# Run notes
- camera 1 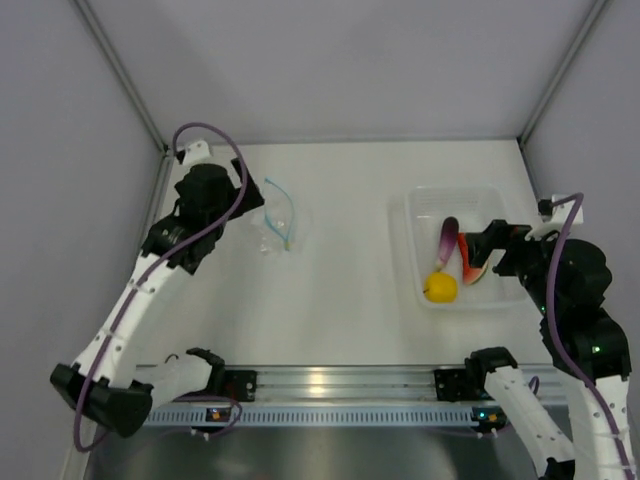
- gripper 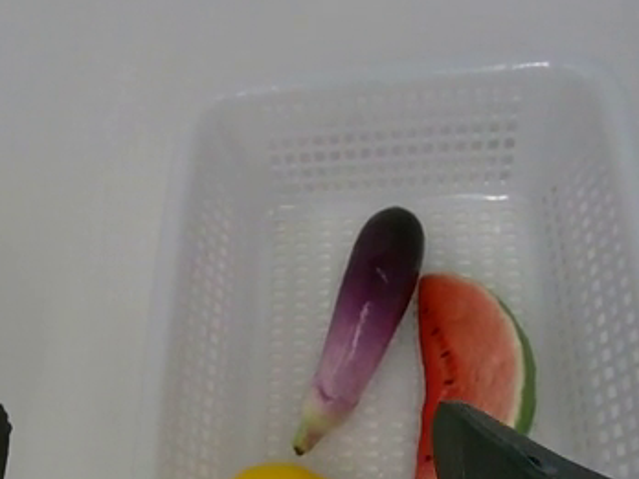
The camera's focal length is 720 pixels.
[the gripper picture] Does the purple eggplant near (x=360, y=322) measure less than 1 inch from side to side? no
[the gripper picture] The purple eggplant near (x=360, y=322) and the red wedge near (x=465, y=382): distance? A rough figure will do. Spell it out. three inches
